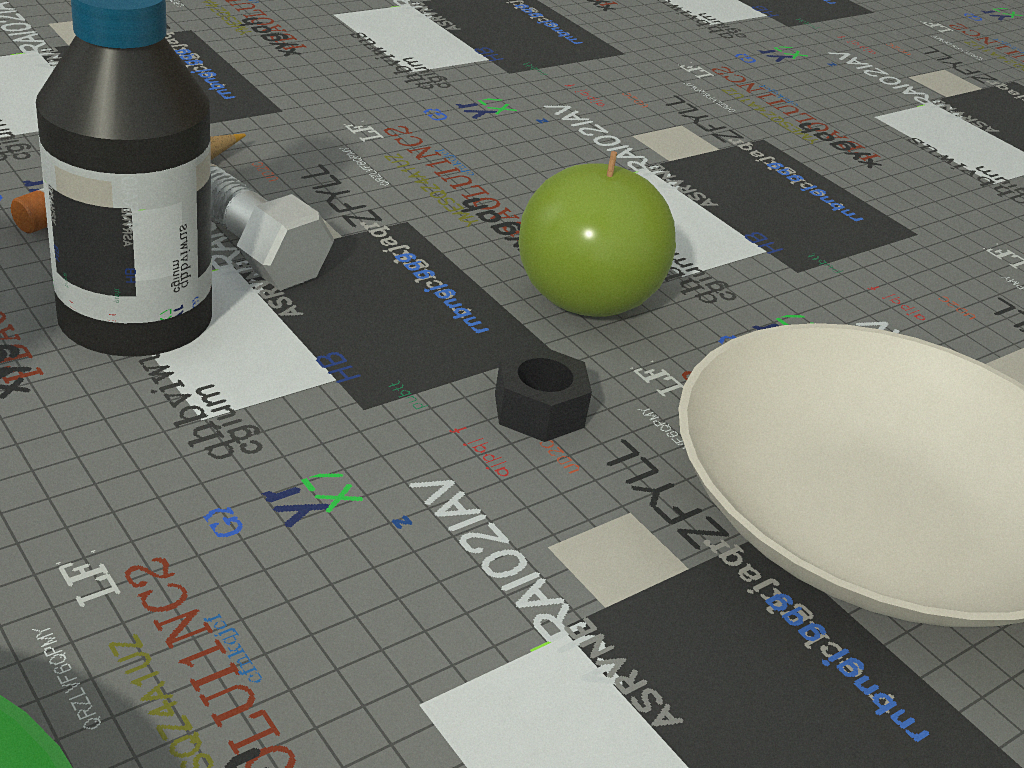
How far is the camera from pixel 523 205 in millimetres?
604

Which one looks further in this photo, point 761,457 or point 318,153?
point 318,153

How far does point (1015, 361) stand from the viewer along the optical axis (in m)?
0.550

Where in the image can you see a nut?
[540,406]

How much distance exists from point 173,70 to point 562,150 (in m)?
0.266

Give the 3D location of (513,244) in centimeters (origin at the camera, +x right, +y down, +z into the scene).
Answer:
(0.1, -6.3, 57.4)

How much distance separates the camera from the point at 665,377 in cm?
50.7

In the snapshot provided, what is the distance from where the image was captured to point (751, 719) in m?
0.373

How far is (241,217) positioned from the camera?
0.522 m

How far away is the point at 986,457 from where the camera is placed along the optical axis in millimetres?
474

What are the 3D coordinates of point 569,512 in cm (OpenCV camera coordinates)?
(2.0, 4.4, 43.5)

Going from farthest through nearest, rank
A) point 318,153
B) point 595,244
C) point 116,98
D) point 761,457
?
point 318,153 > point 595,244 > point 761,457 > point 116,98

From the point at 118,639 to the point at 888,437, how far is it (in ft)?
0.941

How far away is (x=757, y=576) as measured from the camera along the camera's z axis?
16.62 inches

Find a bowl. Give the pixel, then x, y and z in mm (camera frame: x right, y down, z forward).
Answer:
(868, 467), at (131, 31, 470)

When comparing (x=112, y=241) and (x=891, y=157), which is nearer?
(x=112, y=241)

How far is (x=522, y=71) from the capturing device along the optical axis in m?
0.731

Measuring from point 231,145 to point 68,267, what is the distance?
0.537 feet

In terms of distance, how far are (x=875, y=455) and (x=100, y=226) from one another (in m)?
0.291
